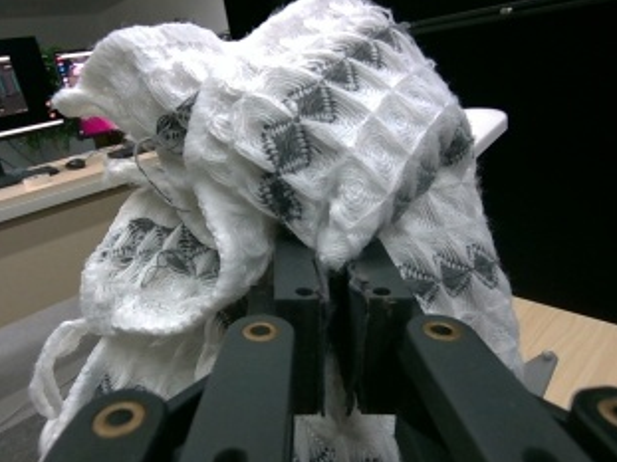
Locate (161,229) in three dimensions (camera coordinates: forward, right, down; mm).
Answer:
(119, -41, -1)

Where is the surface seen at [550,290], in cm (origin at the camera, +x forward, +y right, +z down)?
(127.5, 70.2, 17.3)

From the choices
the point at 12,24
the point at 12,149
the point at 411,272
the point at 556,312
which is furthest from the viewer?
the point at 12,24

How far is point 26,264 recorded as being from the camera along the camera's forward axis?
141.7 cm

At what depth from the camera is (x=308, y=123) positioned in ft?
0.306

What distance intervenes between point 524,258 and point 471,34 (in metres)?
0.639

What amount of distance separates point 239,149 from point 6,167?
214.2cm

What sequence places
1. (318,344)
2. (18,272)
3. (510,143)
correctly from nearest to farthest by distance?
(318,344) < (510,143) < (18,272)

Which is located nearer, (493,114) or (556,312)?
(493,114)

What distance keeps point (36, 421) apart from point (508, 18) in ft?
6.262

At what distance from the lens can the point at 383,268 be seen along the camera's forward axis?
8.7cm

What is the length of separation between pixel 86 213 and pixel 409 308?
165.6 centimetres

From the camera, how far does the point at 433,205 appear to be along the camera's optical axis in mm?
111

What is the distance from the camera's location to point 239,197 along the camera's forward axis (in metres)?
0.097

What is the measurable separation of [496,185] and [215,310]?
1.257 m

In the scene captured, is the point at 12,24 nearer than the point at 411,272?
No

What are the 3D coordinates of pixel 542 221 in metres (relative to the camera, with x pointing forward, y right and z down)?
(1.201, 0.638, -0.027)

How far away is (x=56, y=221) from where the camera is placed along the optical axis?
145.0cm

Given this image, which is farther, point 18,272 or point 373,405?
point 18,272

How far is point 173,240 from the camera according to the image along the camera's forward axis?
11.5 centimetres

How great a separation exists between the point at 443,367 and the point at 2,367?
87.31 inches

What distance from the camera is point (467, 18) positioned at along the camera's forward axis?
1.130 m

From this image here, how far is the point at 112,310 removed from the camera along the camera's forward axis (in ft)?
0.353
